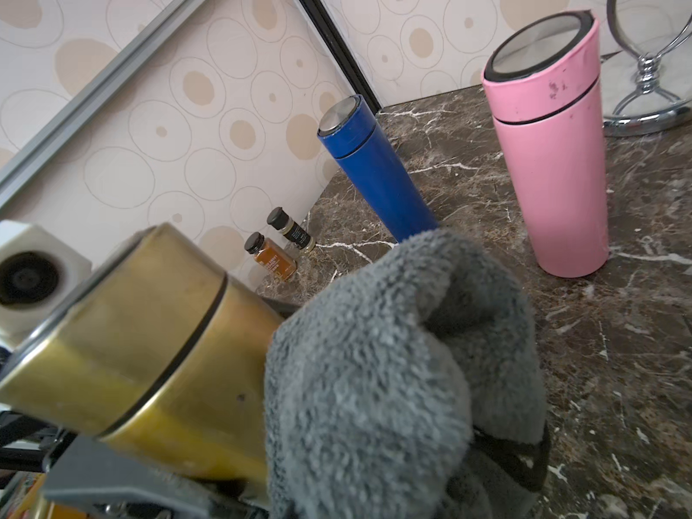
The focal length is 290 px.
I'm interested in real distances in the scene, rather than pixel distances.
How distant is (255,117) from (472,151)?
0.48 meters

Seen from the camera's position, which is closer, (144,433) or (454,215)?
(144,433)

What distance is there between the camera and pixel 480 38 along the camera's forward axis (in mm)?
541

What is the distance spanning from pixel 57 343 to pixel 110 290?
0.049ft

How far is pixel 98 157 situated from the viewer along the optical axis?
0.53m

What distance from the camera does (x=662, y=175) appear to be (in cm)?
29.5

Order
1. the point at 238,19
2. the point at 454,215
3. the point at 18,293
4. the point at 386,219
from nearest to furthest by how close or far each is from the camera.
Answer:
1. the point at 18,293
2. the point at 386,219
3. the point at 454,215
4. the point at 238,19

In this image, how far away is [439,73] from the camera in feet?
2.12

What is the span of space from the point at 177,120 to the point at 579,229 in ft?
2.22

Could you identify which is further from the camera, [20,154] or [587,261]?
[20,154]

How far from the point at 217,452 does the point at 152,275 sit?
0.186 ft

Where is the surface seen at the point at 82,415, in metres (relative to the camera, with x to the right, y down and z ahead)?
(-0.069, 0.038, 0.078)

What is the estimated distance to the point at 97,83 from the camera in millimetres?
487

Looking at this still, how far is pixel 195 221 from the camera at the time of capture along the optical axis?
0.64 meters

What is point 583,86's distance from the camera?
0.17 metres

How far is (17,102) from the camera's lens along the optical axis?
18.09 inches

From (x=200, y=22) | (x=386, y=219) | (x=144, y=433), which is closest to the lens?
(x=144, y=433)

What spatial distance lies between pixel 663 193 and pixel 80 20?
2.746 ft

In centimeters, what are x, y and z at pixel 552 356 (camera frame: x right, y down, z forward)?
(19.9, 8.7, 27.3)

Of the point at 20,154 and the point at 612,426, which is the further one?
the point at 20,154

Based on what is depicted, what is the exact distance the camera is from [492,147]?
1.520 feet

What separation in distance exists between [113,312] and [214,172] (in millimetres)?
639

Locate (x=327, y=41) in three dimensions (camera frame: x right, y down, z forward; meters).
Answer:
(-0.044, -0.504, 0.716)
